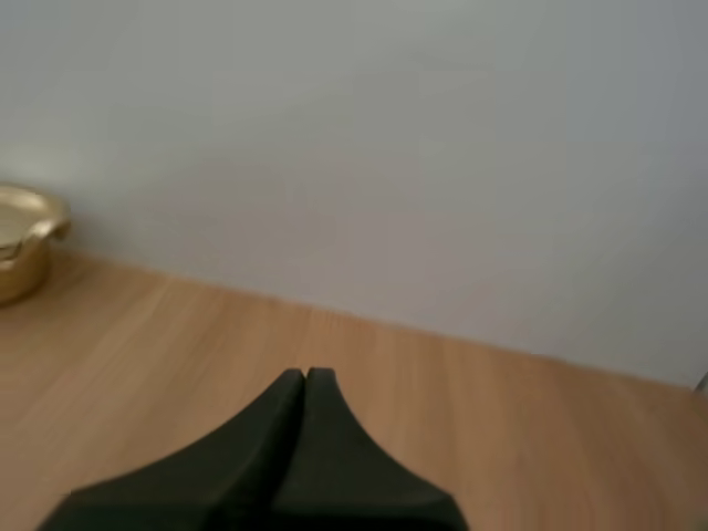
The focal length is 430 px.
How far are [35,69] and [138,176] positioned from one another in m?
0.14

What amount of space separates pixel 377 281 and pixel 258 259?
14.3 centimetres

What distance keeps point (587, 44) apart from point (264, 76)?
0.29 metres

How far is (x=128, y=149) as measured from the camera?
1.503ft

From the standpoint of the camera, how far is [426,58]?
387 mm

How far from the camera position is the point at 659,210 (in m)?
0.43

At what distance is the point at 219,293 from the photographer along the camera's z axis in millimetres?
514

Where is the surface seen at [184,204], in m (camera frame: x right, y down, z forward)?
(-0.195, -0.074, 0.482)

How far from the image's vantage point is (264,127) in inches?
16.99

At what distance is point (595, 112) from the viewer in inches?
15.55

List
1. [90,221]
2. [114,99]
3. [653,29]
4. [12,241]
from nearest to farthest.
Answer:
[653,29]
[12,241]
[114,99]
[90,221]

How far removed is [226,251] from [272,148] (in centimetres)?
13.9

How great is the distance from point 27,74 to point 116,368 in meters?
0.32

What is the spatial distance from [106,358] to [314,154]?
27.9 cm

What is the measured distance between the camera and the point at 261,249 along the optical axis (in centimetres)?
49.9

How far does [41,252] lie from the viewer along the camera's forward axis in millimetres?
426

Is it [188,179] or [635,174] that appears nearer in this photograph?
[635,174]

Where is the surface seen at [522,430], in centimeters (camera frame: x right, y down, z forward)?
(16.1, 15.7, 41.5)

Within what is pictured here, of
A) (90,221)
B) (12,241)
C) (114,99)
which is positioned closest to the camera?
(12,241)

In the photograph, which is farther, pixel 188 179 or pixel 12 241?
pixel 188 179

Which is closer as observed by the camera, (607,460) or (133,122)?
(607,460)

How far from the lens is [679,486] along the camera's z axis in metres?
0.39

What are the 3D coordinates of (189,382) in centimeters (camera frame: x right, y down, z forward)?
(-15.2, 10.2, 38.9)
